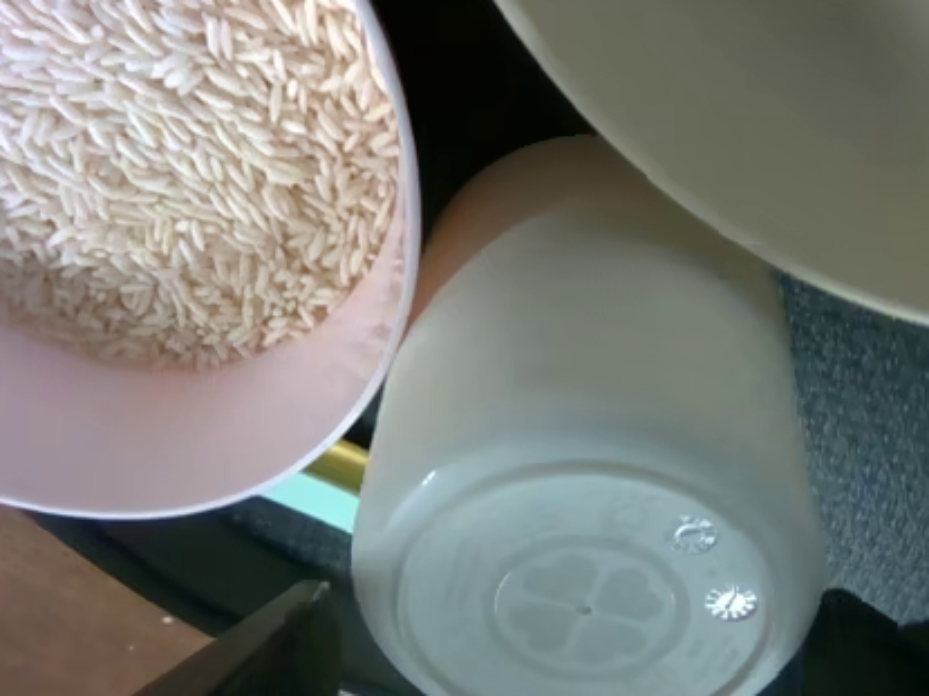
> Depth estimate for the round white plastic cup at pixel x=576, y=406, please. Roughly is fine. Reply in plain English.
I'd estimate 8 cm.
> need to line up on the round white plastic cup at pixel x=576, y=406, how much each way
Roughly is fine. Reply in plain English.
Shift 0 cm right and 3 cm up.
